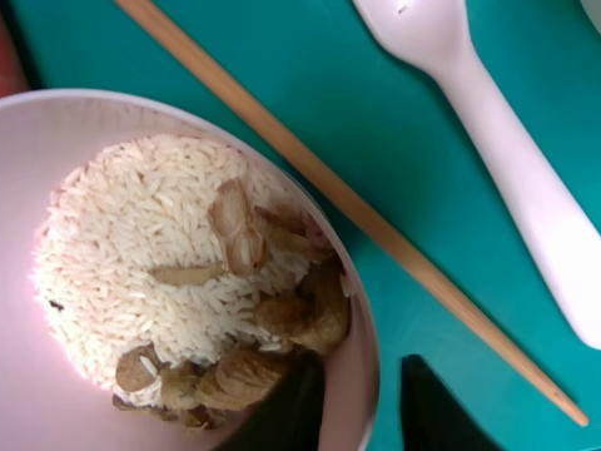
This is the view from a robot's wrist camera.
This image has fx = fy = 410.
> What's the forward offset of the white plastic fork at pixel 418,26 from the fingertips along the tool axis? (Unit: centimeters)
About 5.4 cm
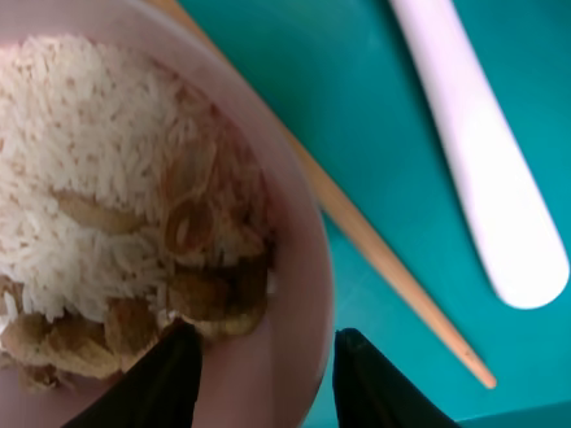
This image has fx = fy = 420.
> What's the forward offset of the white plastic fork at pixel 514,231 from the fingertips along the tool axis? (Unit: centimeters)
About 3.2 cm
